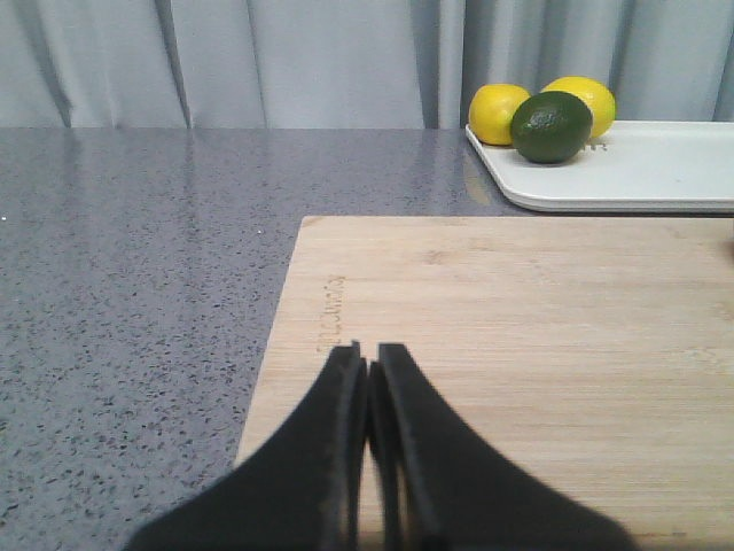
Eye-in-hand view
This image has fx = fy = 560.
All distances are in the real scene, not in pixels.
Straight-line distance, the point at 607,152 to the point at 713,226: 22.7 cm.
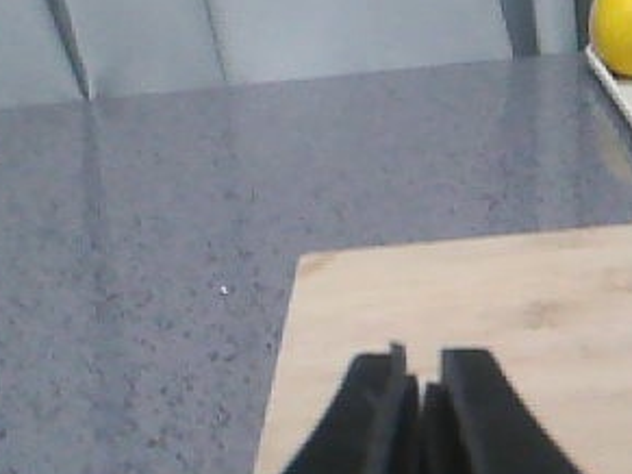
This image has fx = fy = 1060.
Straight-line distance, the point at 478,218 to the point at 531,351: 14.5 cm.
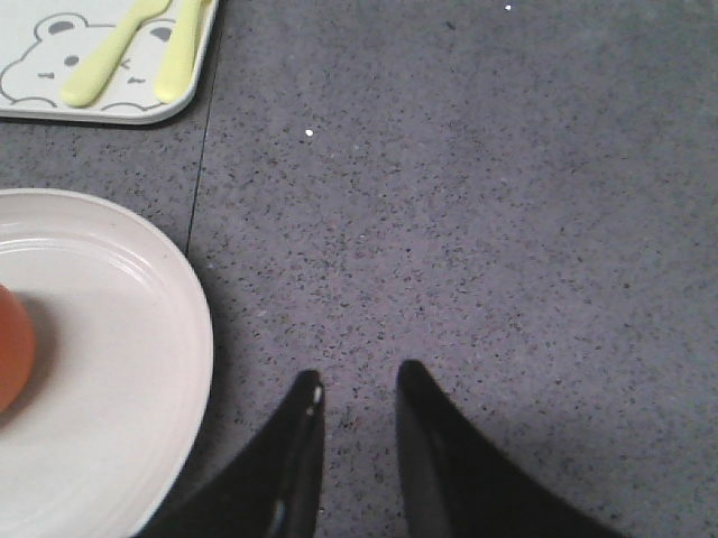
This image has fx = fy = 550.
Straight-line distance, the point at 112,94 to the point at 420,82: 20.1 cm.
